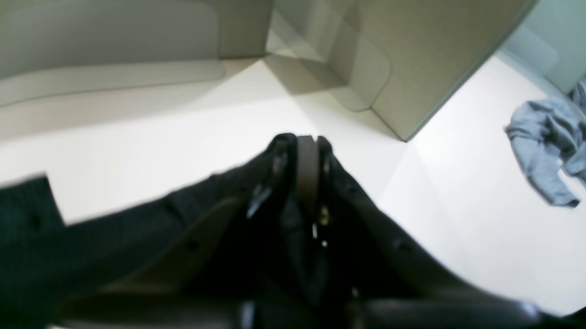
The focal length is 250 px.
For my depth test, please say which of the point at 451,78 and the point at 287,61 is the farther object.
The point at 287,61.
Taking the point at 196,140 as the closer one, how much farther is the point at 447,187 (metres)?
0.06 metres.
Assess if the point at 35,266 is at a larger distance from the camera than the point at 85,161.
No.
